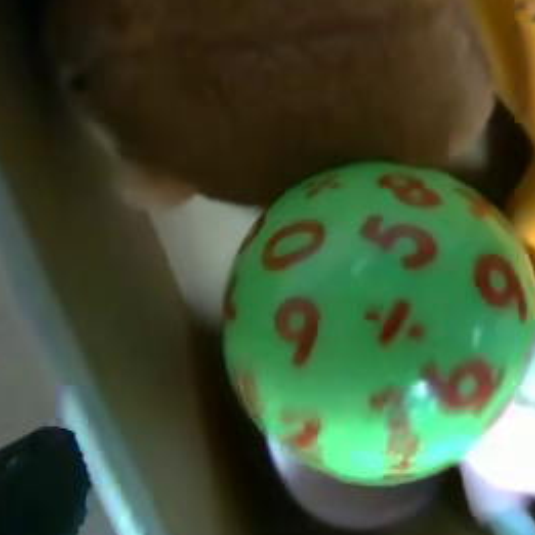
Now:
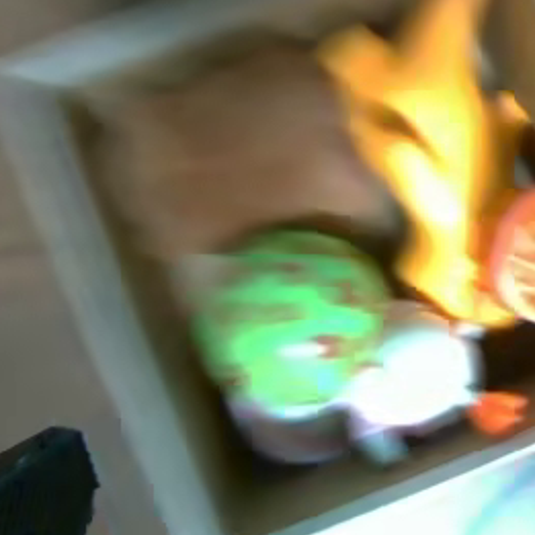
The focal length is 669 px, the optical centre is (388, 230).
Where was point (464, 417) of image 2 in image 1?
out of view
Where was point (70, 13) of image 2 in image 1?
out of view
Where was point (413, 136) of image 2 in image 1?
out of view
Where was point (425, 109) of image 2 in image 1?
out of view
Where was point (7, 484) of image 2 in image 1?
on the gripper
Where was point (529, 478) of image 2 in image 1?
out of view
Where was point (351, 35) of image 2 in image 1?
out of view
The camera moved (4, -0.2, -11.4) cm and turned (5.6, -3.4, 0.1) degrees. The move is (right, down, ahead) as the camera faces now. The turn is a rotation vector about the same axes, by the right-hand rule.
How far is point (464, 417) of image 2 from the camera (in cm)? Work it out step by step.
Match in image 1: out of view, so can't triangulate
Estimated depth ~ 26.2 cm
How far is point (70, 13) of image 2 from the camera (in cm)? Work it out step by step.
Match in image 1: out of view, so can't triangulate
Estimated depth ~ 32.2 cm
